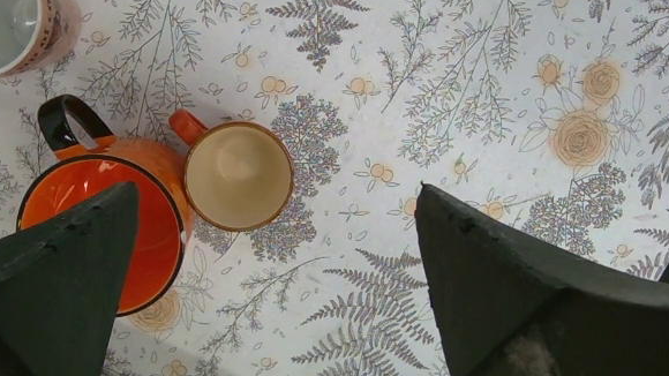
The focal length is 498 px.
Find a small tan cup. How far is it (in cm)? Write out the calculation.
Position in the image: (237, 176)
Opposite edges: (226, 122), (251, 228)
Apparent size = √((251 - 226)² + (228 - 122)²) = 109 px
Physical size ≈ 6.4 cm
Distance = focal length × physical size / apparent size = 498 × 6.4 / 109 = 29.2 cm
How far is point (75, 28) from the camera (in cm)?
30.1
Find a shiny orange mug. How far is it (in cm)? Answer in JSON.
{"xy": [159, 225], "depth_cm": 27.4}
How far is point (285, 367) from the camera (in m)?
0.365
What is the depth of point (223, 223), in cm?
29.2
